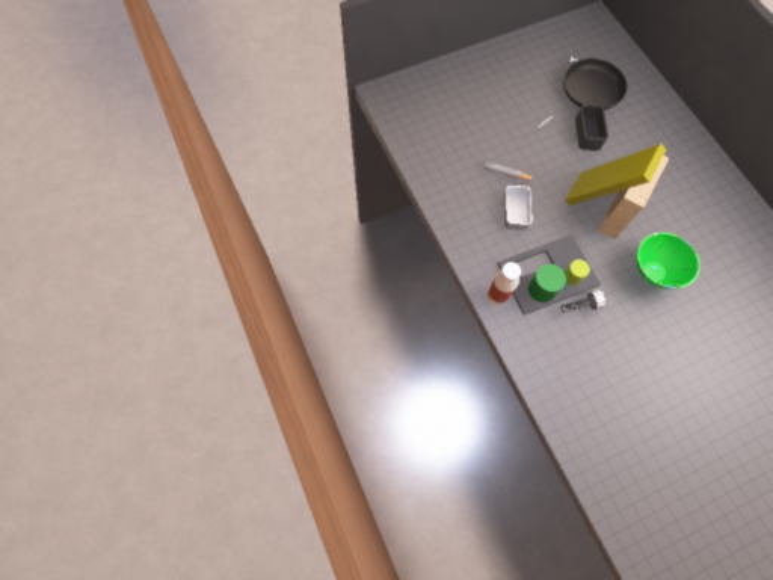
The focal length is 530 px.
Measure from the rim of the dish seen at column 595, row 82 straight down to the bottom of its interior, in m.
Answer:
0.020
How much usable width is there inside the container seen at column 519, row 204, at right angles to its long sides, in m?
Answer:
0.046
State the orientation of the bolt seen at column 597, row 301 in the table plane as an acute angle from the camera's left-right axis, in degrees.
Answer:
16
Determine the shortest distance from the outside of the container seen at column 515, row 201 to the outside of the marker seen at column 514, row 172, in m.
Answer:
0.031
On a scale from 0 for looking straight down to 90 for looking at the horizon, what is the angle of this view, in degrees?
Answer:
22
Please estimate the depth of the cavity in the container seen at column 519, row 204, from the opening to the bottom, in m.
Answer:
0.024
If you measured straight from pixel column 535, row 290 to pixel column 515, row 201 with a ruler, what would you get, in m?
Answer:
0.219
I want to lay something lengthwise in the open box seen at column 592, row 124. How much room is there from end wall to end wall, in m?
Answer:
0.086
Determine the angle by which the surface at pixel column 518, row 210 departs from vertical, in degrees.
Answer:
88
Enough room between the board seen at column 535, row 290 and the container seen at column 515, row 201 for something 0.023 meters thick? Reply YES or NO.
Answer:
YES.
